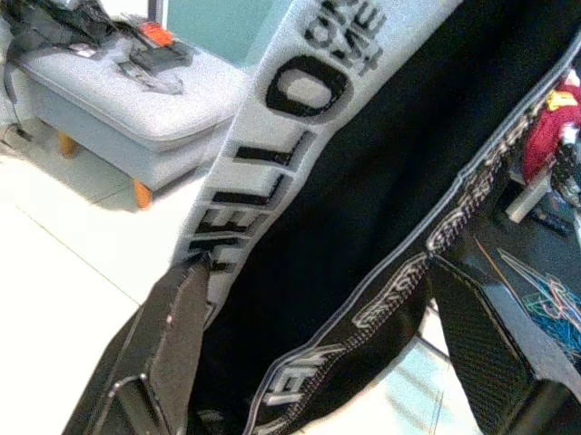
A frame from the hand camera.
<question>Quick check: how far is pixel (390, 419) from pixel (97, 81)? Report lengths in mm. A rough figure will do. Answer in JSON.</question>
<answer>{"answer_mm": 1095}</answer>
<question>Could you check which is nearer to the camera, pixel (495, 384) or pixel (35, 265)? Answer in JSON.</question>
<answer>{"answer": "pixel (495, 384)"}</answer>
<question>Where along the depth axis is pixel (32, 198), counting from the camera? Report lengths in mm. A rough figure will do. Answer in JSON.</question>
<answer>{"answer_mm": 1002}</answer>
<question>depth of pixel (97, 81)
Report lengths in mm. A rough figure will do. Answer in JSON.</question>
<answer>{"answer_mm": 913}</answer>
<question>Say whether pixel (390, 419) is located less than 2000 mm from the camera that shot this. Answer in JSON.</question>
<answer>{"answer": true}</answer>
